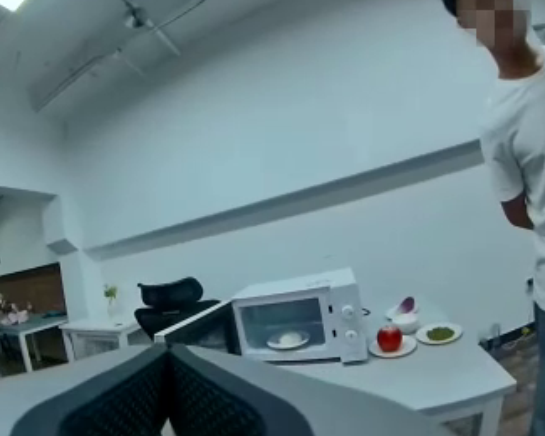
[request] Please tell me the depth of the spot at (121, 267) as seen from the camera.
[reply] 2.195m
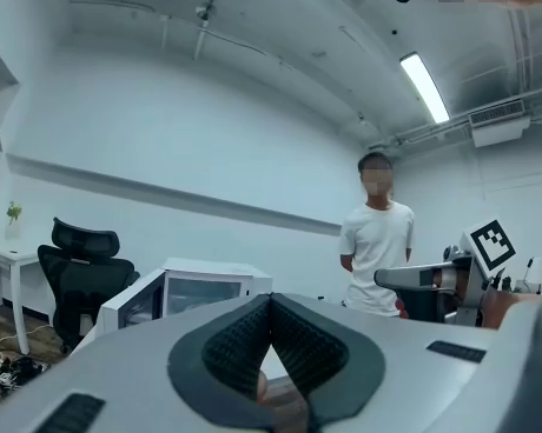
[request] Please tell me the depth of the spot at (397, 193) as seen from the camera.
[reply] 3.156m
